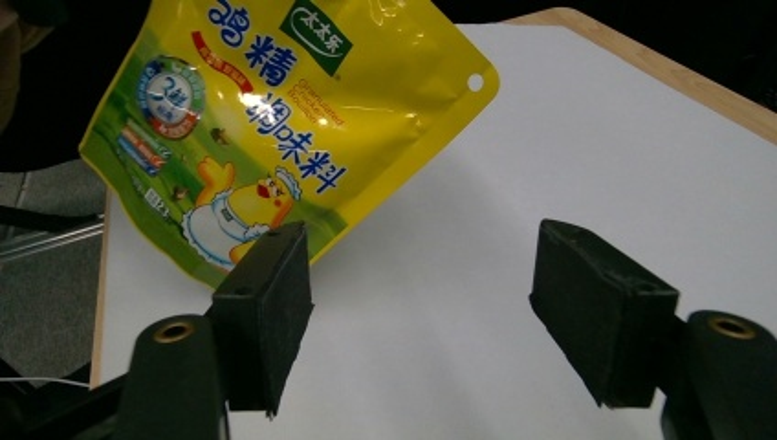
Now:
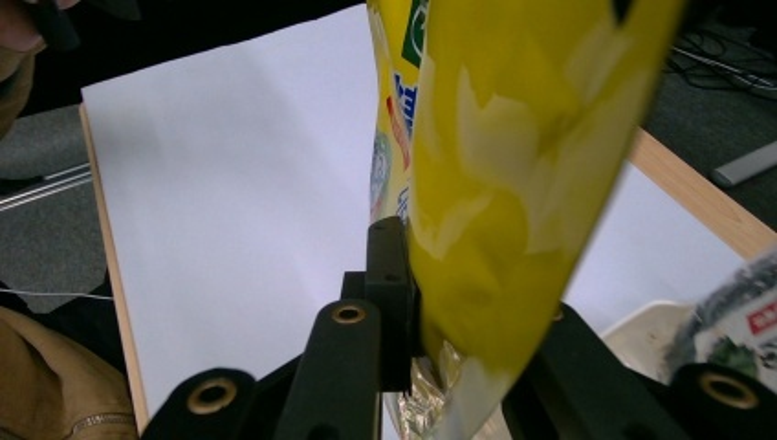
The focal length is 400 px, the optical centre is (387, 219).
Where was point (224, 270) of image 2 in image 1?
hidden
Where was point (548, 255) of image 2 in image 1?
on the gripper
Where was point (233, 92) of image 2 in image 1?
hidden
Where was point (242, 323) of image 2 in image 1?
out of view
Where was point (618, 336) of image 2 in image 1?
out of view
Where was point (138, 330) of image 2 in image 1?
out of view
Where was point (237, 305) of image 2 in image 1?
out of view
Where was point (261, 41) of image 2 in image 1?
hidden
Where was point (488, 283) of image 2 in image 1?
moved
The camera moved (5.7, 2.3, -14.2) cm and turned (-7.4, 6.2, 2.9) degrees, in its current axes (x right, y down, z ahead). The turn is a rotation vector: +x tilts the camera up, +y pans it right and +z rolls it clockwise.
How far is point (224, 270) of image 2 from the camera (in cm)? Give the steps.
In image 1: hidden, so can't triangulate
Depth ≈ 35.9 cm
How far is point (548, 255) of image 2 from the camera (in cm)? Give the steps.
In image 1: it moves with the camera, so can't triangulate
Depth ≈ 5.4 cm
